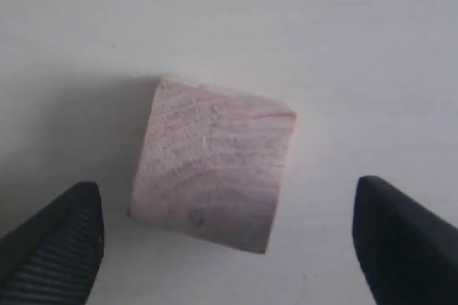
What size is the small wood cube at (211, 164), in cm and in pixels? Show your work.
Real size ≈ 4.1 cm
Edges: (194, 237), (229, 90)
Apparent size = √((229 − 194)² + (237 − 90)²) = 151 px
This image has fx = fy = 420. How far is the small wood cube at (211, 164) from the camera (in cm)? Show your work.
Distance = focal length × real size / apparent size = 420 × 4.1 / 151 = 11.4 cm
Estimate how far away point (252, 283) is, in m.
0.157
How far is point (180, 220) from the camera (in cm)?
11.6
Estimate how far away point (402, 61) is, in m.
0.151
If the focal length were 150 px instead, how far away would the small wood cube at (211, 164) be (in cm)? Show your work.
Distance = focal length × real size / apparent size = 150 × 4.1 / 151 = 4.1 cm
